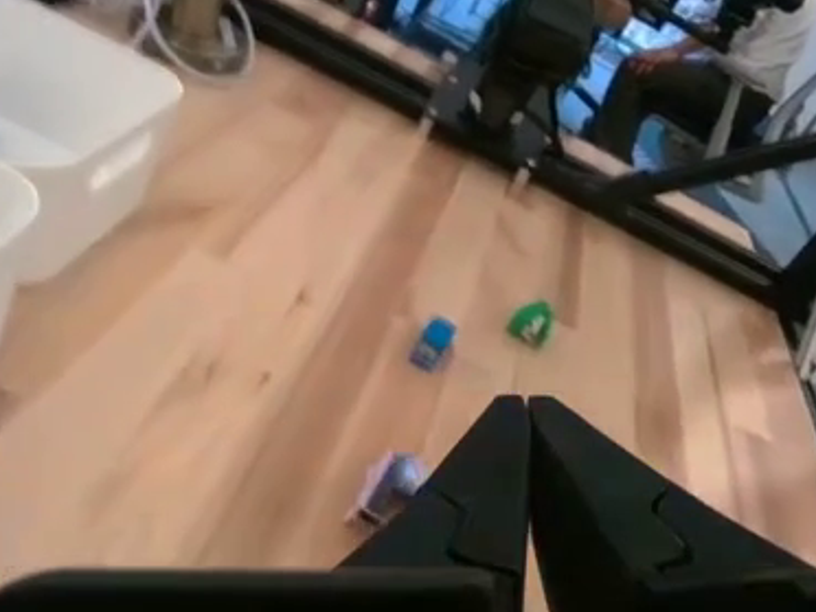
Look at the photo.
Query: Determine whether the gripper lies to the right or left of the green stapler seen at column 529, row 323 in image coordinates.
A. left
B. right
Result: A
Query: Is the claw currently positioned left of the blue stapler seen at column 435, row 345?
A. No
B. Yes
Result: A
